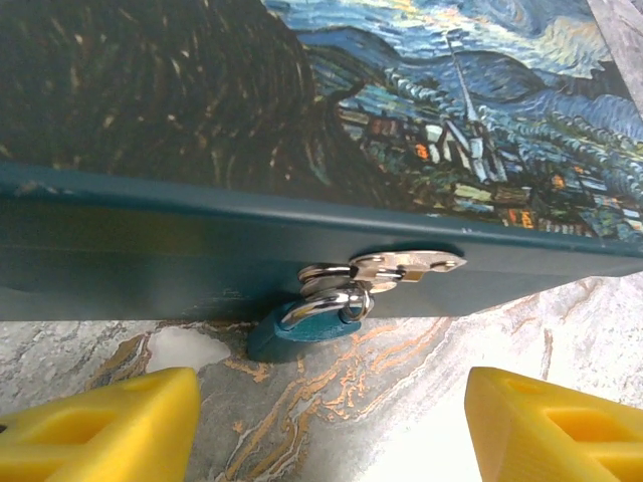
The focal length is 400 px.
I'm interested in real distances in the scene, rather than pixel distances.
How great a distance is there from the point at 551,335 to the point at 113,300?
17.4cm

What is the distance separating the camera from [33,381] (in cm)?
9.1

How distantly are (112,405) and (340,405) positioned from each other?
0.07 metres

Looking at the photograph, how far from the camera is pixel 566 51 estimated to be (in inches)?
4.22

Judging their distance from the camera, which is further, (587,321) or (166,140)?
(587,321)

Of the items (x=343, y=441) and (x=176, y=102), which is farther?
(x=343, y=441)

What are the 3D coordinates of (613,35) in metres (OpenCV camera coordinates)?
(0.269, -0.193, 0.366)

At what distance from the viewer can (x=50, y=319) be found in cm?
9.6

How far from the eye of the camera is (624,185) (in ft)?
0.30

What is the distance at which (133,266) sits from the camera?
0.07 metres

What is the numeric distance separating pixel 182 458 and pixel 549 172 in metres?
0.10

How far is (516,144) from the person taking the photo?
79 mm

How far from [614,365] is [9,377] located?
0.23 meters

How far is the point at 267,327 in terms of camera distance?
3.94 inches

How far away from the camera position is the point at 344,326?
0.10 m

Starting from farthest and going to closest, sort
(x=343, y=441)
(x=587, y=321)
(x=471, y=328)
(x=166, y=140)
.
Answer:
(x=587, y=321)
(x=471, y=328)
(x=343, y=441)
(x=166, y=140)

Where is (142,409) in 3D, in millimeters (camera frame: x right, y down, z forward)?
(-33, 30, 70)

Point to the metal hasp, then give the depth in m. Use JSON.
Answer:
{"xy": [407, 266], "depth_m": 0.070}
